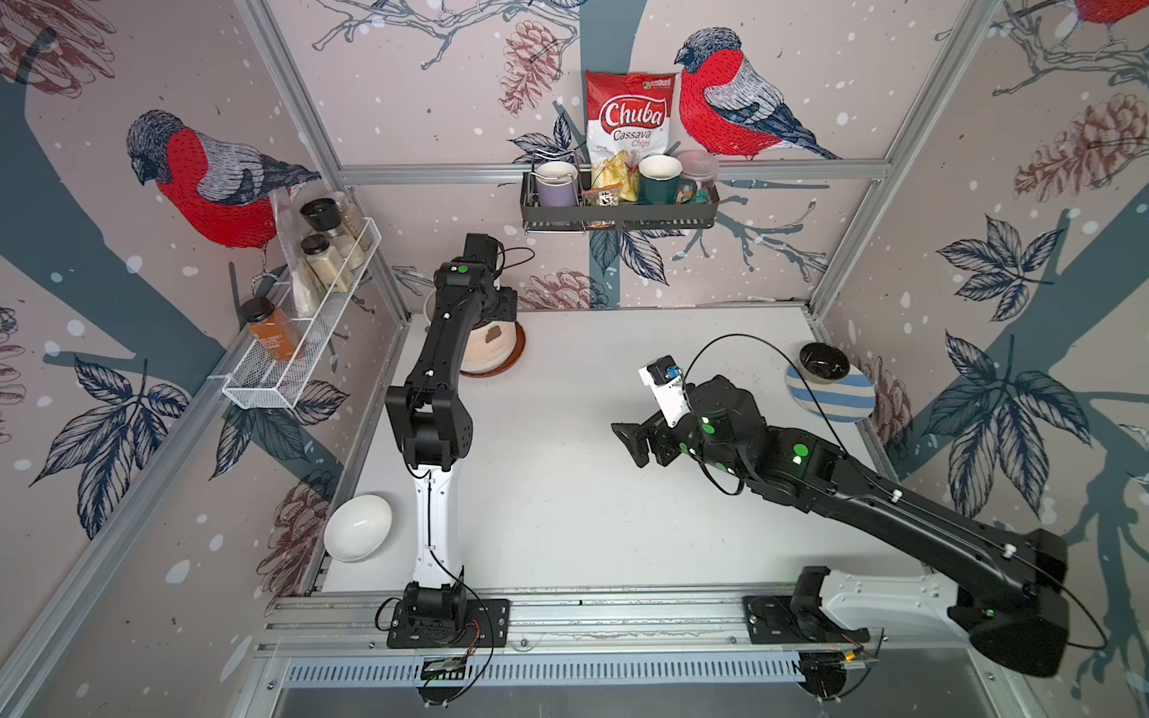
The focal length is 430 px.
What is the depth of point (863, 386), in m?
1.061
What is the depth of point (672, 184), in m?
0.831
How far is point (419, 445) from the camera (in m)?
0.610
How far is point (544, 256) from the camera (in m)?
1.174
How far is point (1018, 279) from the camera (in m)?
0.692
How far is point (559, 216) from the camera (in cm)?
88.5
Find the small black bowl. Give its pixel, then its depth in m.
(821, 362), 1.078 m
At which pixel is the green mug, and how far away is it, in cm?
(660, 177), 80.7 cm
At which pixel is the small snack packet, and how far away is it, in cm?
(601, 197), 86.0 cm
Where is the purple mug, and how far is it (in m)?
(556, 181), 0.810 m
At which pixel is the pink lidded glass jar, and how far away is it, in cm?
(699, 166), 86.2 cm
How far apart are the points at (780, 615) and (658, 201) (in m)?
0.775
